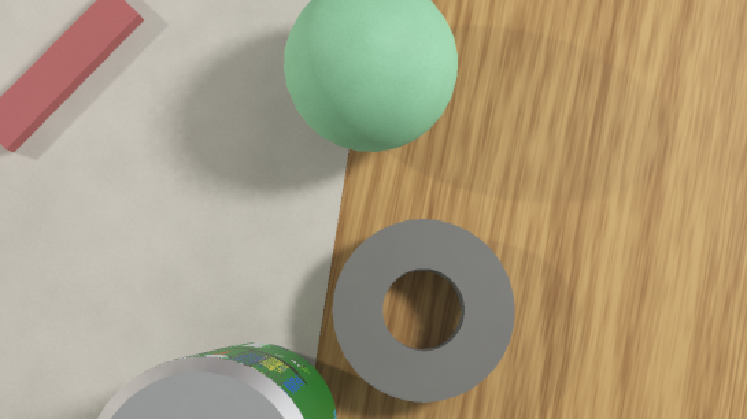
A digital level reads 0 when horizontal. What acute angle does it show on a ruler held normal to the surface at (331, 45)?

around 67°

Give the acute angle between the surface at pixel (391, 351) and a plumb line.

around 90°

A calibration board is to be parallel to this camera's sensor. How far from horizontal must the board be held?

around 6°

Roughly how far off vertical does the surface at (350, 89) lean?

around 55°

